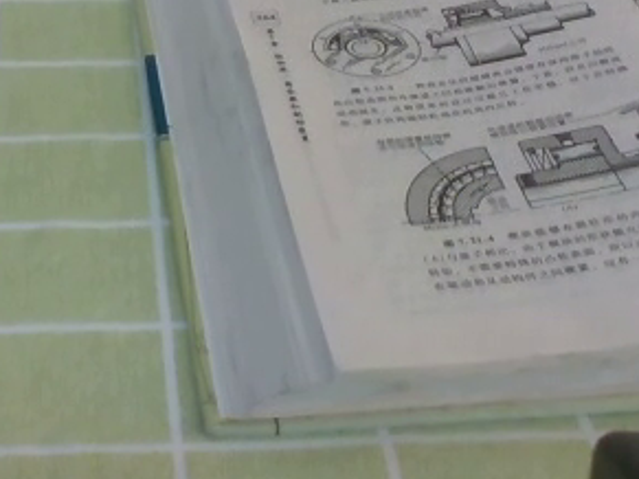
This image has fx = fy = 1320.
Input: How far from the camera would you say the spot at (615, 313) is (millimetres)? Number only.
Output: 332
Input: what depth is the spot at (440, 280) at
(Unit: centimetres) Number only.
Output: 34.1
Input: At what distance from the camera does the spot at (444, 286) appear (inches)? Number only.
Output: 13.4
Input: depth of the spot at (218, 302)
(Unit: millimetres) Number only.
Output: 344
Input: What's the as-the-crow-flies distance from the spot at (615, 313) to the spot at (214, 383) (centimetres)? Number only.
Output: 9.8
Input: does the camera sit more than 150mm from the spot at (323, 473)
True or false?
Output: True
